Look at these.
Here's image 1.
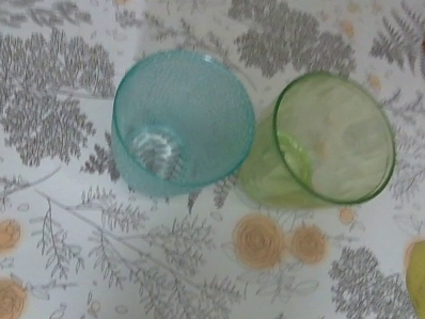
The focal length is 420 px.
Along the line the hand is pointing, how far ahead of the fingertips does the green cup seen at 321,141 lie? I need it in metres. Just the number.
0.200
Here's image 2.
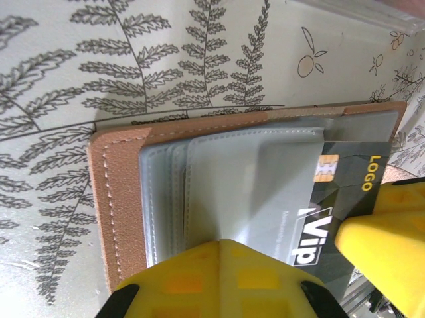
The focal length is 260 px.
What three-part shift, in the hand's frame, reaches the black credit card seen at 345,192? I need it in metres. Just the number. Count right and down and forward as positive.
(0.051, -0.014, 0.019)
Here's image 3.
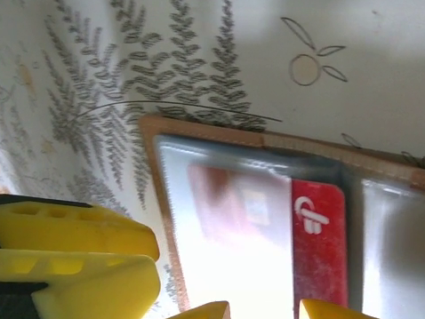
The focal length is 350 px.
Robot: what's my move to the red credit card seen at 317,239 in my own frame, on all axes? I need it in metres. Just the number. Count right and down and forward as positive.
(0.015, -0.016, 0.013)
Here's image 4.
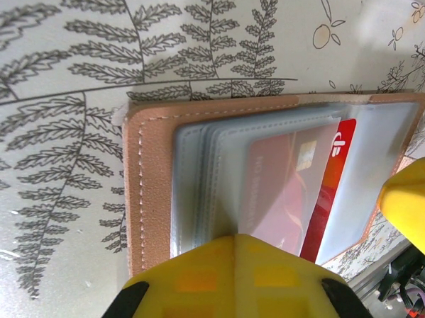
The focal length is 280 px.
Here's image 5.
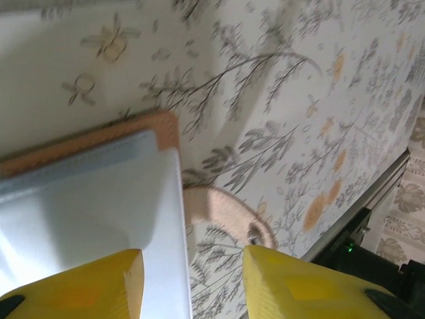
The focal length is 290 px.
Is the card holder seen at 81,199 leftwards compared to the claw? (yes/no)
Yes.
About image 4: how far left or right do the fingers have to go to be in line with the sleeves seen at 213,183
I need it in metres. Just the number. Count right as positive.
-0.006
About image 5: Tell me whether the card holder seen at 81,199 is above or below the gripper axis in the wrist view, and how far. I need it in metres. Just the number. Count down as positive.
-0.021
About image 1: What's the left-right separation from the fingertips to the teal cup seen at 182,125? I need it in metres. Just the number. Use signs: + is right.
-0.009
